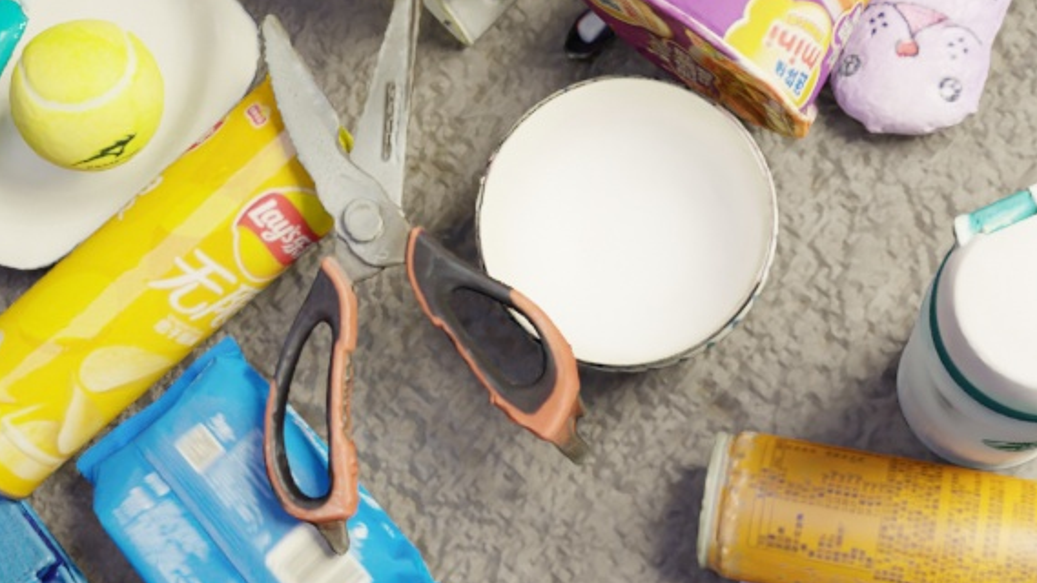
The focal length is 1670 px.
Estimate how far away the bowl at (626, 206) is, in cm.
67.3
